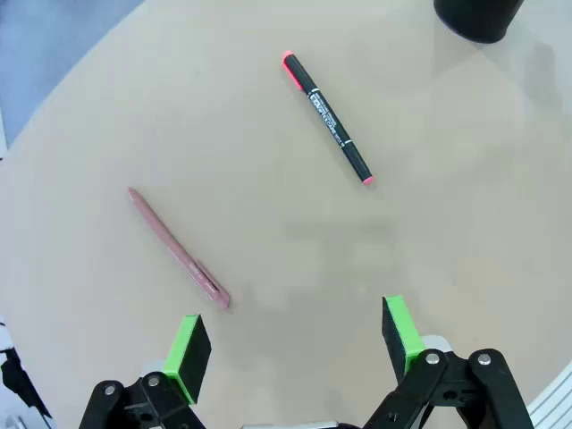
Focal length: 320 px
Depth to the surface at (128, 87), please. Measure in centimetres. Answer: 29.8cm.
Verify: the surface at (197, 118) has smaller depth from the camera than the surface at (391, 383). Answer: No.
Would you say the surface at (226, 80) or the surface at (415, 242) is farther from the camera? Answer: The surface at (226, 80).
